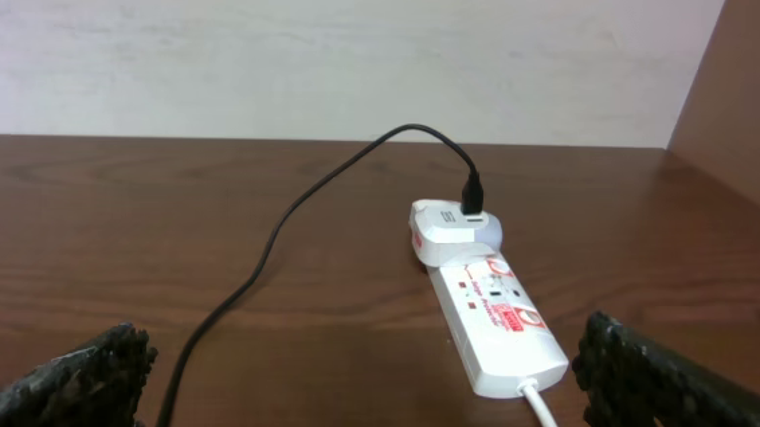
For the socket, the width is 2.6 in.
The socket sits 11.9 in from the camera.
